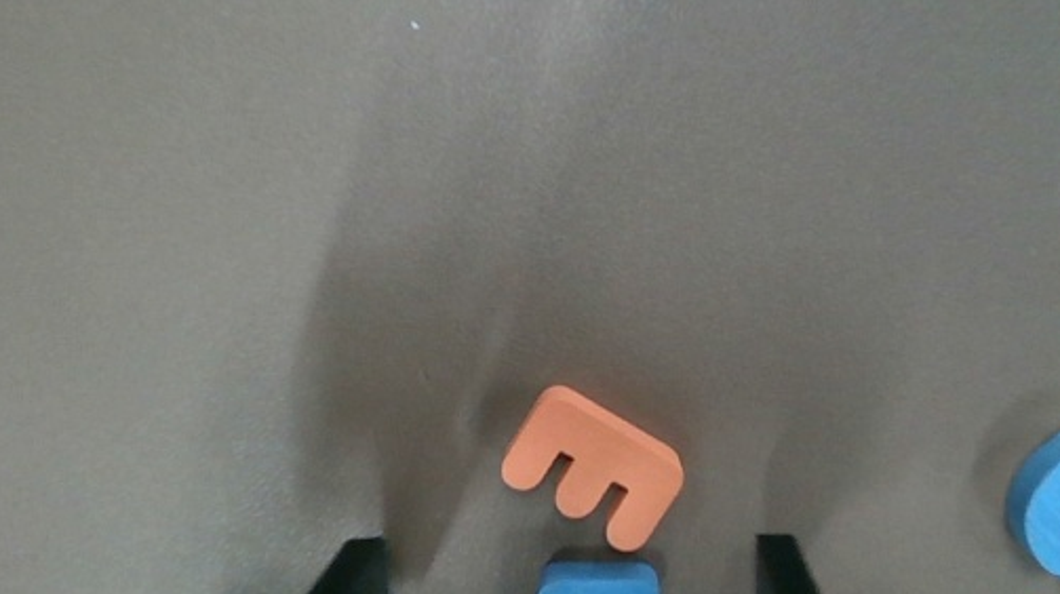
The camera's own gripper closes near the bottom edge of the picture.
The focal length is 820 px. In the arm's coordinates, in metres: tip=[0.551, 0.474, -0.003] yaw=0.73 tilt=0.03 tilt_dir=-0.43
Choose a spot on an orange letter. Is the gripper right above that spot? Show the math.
Orange letter: at (593, 464)
Where the gripper would land: (571, 565)
Offset right in the picture: about 0.005 m
Offset up in the picture: about 0.025 m
Picture right, in the arm's axes = (cos(yaw), sin(yaw)) = (cos(0.73), sin(0.73)) = (0.745, 0.667)
Picture up, in the arm's axes = (-sin(yaw), cos(yaw)) = (-0.667, 0.745)
Move = offset right * picture right + offset up * picture up = 0.005 * (0.745, 0.667) + 0.025 * (-0.667, 0.745) = (-0.013, 0.022) m
Goal = tip + move = (0.551, 0.474) + (-0.013, 0.022) = (0.538, 0.496) m
Length of the move = sqrt((-0.013)^2 + 0.022^2) = 0.026 m
Lined up (within 0.02 m)? 0.026 >= 0.02, so no
